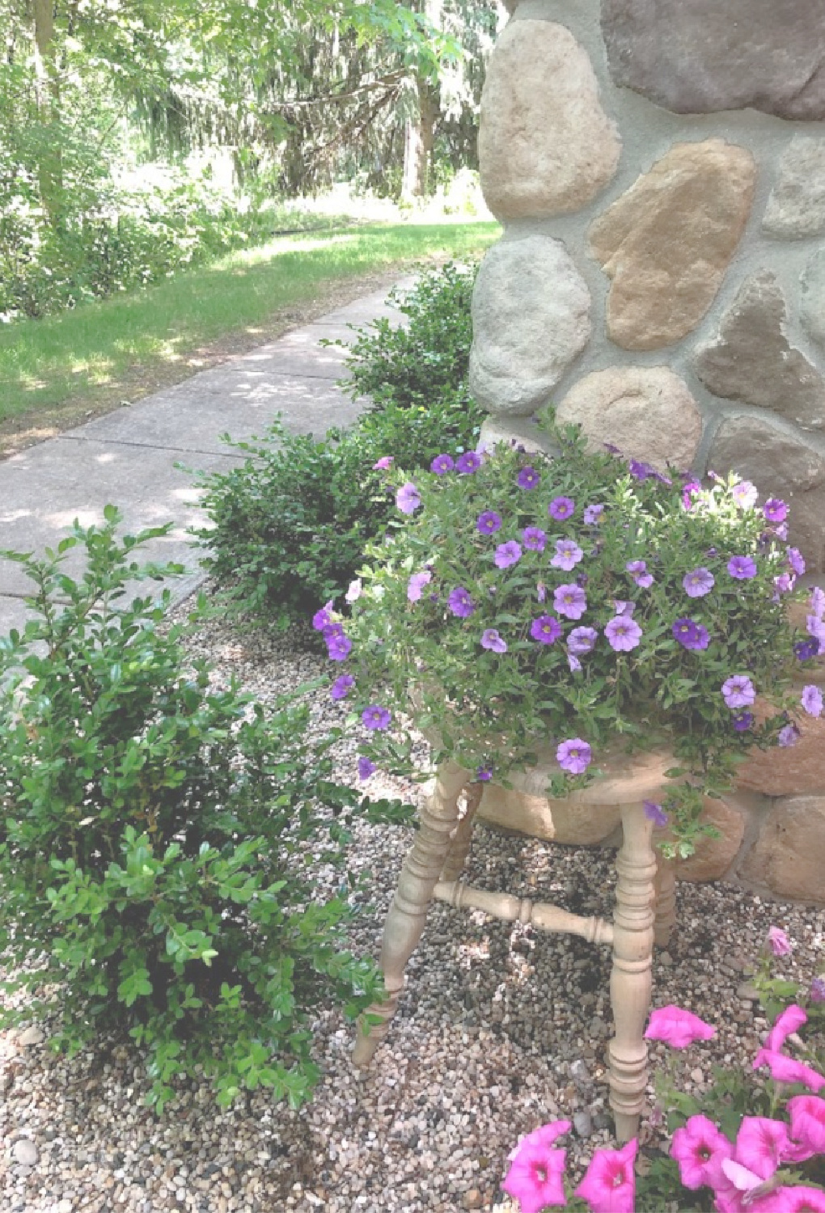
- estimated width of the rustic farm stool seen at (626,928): 0.31 m.
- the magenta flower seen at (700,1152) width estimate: 0.07 m.
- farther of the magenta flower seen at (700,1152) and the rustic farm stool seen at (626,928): The rustic farm stool.
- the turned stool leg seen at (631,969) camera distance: 1.65 m.
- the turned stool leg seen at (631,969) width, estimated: 0.04 m.
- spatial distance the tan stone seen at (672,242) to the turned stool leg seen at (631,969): 0.85 m.
